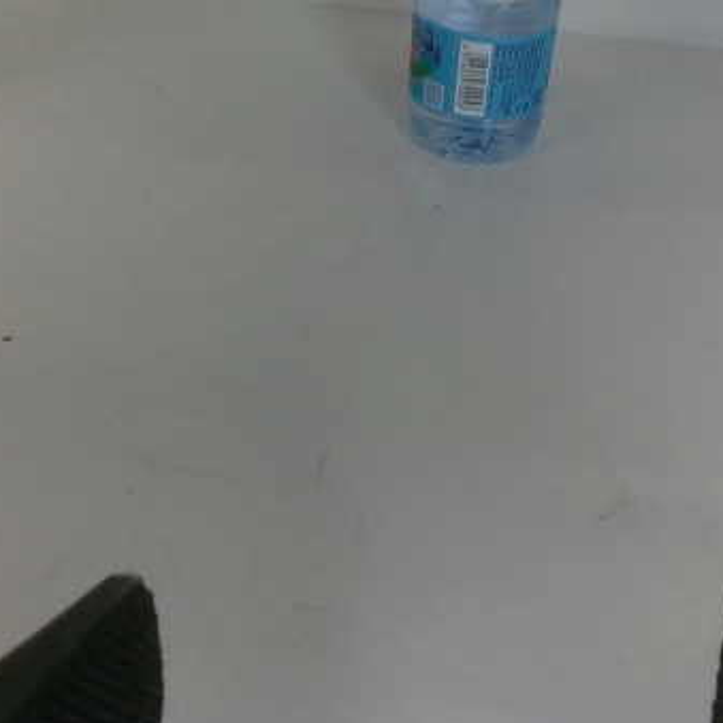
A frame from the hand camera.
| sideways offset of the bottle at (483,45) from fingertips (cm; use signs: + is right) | 3.1 |
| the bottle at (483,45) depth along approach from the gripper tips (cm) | 35.8 |
